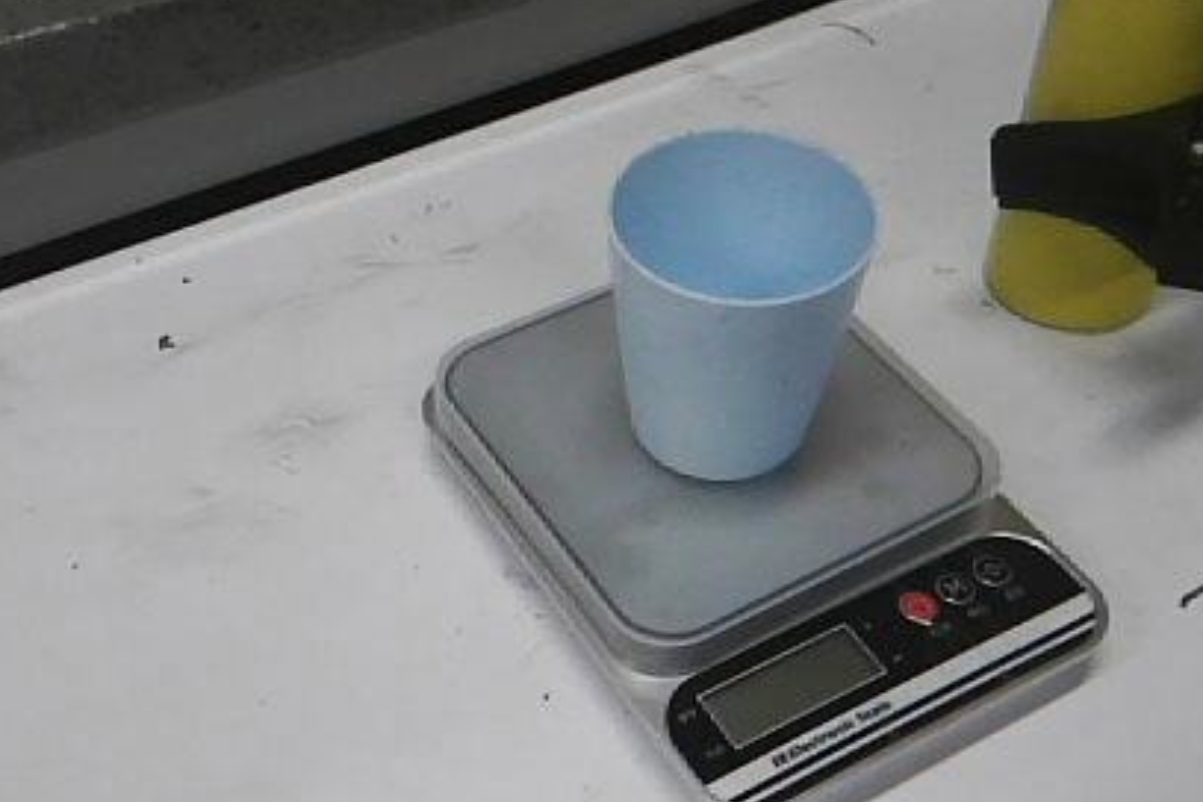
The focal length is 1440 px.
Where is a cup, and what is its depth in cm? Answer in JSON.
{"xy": [744, 231], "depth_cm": 43.9}
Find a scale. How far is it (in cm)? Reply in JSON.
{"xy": [824, 626], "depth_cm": 43.6}
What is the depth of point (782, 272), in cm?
44.1
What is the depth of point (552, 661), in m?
0.454
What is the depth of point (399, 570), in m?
0.478
